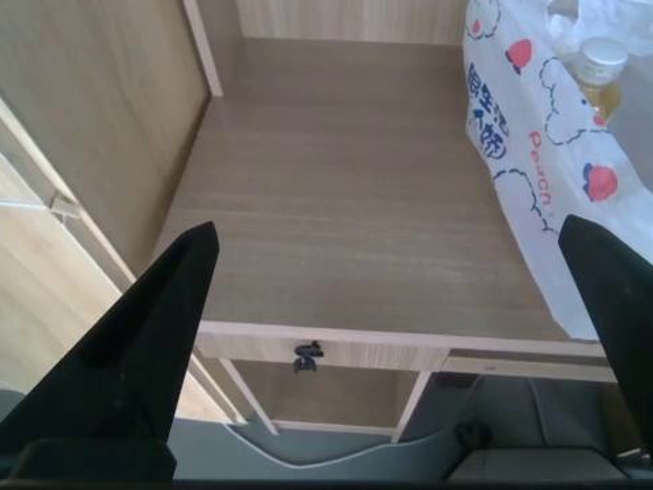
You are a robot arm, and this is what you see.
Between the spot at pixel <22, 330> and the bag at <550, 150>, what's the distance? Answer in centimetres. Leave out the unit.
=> 65.9
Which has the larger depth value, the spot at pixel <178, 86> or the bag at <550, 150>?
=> spot at pixel <178, 86>
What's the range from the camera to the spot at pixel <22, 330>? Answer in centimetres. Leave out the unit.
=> 60.9
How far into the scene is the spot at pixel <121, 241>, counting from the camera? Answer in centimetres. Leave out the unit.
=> 44.5
